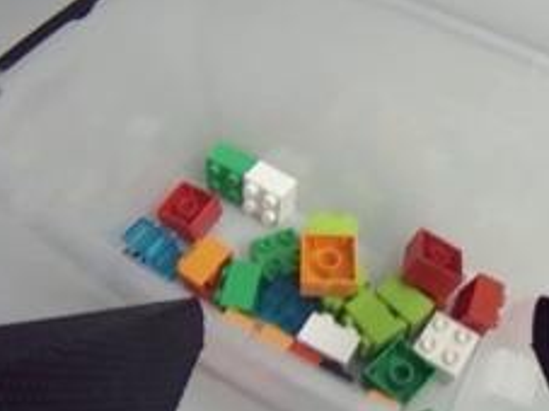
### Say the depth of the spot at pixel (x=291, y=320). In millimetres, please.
315 millimetres

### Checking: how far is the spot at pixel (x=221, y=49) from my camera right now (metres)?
0.334 metres

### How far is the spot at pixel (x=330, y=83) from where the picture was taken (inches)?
12.0 inches

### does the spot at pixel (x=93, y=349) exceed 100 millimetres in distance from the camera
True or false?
False

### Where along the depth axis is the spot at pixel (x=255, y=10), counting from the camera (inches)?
11.8 inches

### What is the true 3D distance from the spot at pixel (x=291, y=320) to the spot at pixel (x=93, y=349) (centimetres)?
25.1 centimetres

